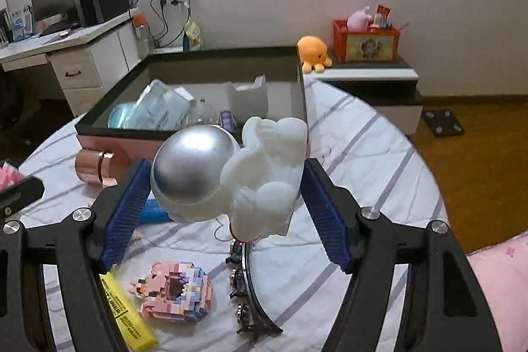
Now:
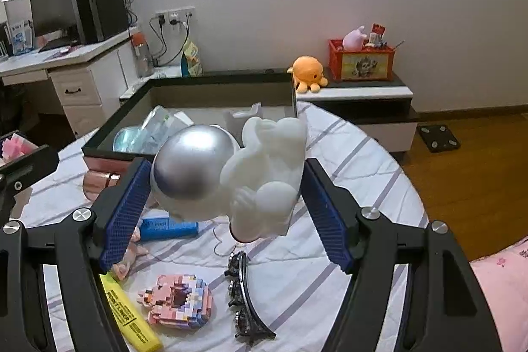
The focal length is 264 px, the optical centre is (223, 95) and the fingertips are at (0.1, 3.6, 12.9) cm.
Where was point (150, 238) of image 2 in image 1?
[145, 221]
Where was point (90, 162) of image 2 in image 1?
[84, 141]
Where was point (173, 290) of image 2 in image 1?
[168, 280]
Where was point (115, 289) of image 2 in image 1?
[106, 278]
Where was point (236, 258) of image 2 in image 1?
[238, 244]
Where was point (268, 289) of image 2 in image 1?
[274, 279]
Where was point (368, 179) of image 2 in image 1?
[380, 157]
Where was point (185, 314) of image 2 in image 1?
[181, 307]
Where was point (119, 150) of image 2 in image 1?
[114, 126]
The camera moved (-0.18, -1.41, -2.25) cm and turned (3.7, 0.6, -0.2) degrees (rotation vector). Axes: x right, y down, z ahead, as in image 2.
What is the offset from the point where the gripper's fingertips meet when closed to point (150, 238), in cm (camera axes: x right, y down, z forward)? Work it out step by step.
In image 1: (145, 221)
Lens distortion: too large to triangulate
Estimated depth ≈ 23.9 cm
Right of the camera ≈ -7.6 cm
Down from the camera ≈ 14.9 cm
From the fingertips = (right, down, depth) - fingertips = (-7.6, 14.9, 23.9) - (0.1, 3.6, 12.9) = (-7.7, 11.3, 11.0) cm
Between the fingers? no
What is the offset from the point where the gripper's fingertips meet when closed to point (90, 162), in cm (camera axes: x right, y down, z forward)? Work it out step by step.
In image 1: (84, 141)
Lens distortion: significant, but it mostly cancels in the depth
With the camera's turn undone = (84, 141) rotated by (-3.7, -0.6, 0.2) degrees = (78, 159)
Parallax in x = 78 - 90 = -12 px
Pixels from centre = 78 - 223 = -145 px
Depth = (focal length × move right - pixels from centre × move ahead) / parallax = (264 × (-0.18) - (-145) × (-2.25)) / (-12) = (-47.52 - 326.25) / (-12) = -373.77 / (-12) = 31.1 cm
Right of the camera ≈ -17.6 cm
Down from the camera ≈ 8.9 cm
From the fingertips = (right, down, depth) - fingertips = (-17.6, 8.9, 31.1) - (0.1, 3.6, 12.9) = (-17.7, 5.3, 18.2) cm
Between the fingers? no
